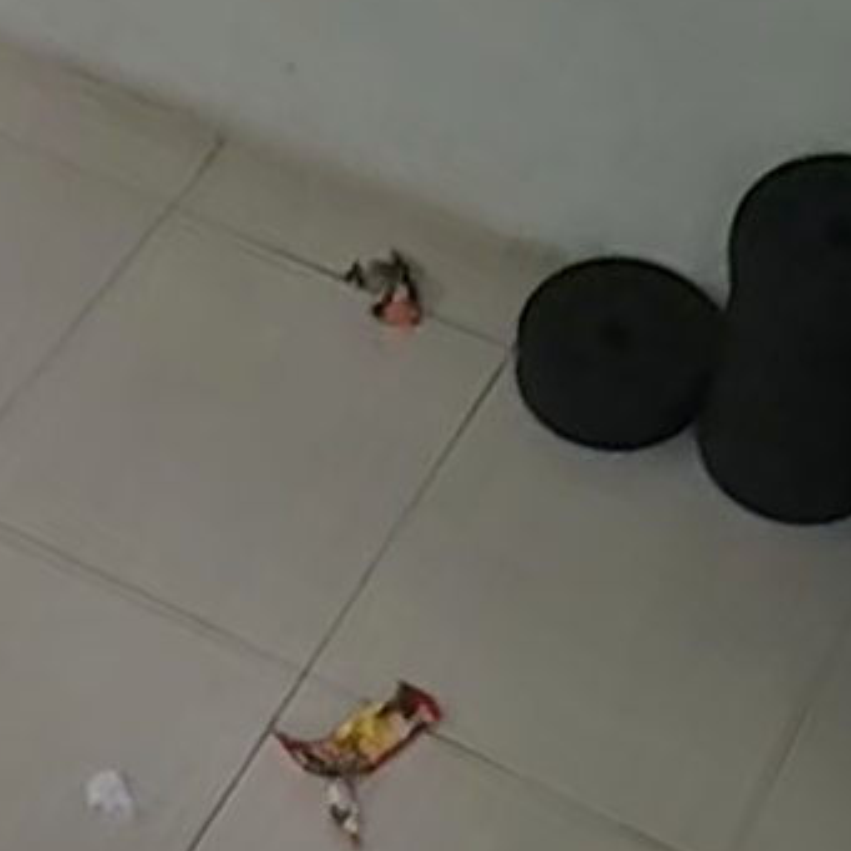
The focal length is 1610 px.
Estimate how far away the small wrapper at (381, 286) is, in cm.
161.9
